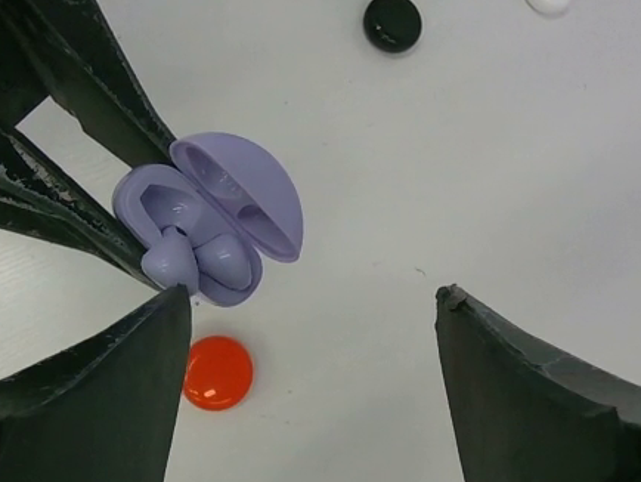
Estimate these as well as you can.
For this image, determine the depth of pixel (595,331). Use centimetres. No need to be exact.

49 centimetres

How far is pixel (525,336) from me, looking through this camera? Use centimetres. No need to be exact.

11 centimetres

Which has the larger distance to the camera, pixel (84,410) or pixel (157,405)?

Pixel (157,405)

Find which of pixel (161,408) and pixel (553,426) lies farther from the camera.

Pixel (161,408)

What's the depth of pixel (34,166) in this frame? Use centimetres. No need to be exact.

14 centimetres

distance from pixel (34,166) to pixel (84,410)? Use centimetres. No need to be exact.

8 centimetres

